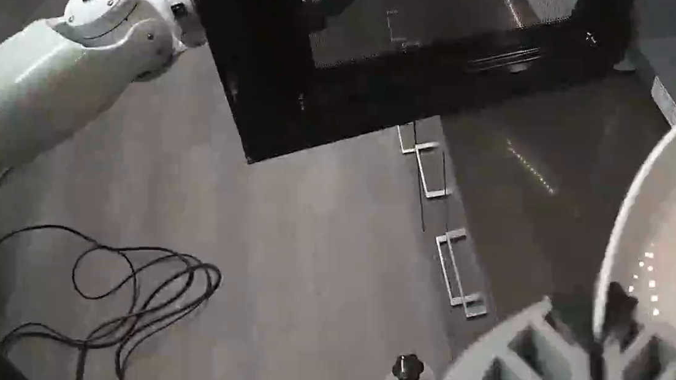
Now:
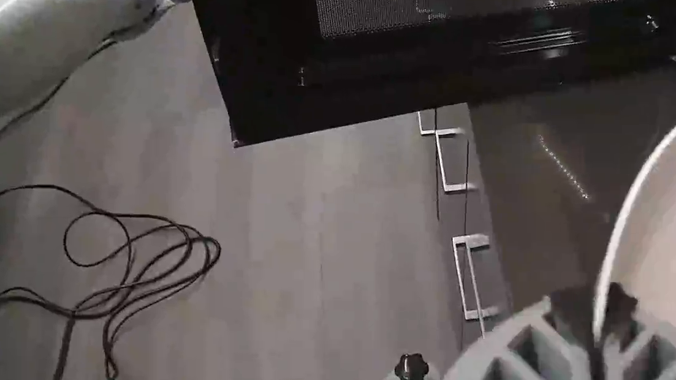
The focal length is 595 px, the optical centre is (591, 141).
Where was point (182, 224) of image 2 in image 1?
[183, 253]
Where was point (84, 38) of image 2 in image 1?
[117, 81]
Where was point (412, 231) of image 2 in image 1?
[401, 241]
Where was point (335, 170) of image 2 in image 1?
[324, 192]
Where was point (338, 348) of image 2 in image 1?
[339, 357]
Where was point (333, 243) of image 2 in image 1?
[327, 260]
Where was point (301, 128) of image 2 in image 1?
[303, 144]
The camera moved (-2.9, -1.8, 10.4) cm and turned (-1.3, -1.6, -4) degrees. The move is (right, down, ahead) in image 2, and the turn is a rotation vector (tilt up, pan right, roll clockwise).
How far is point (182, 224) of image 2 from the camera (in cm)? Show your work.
Same point in image 1: (183, 253)
Lens distortion: too large to triangulate
Depth ≈ 131.7 cm
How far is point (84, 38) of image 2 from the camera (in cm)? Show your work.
Same point in image 1: (117, 81)
Lens distortion: too large to triangulate
Depth ≈ 40.7 cm
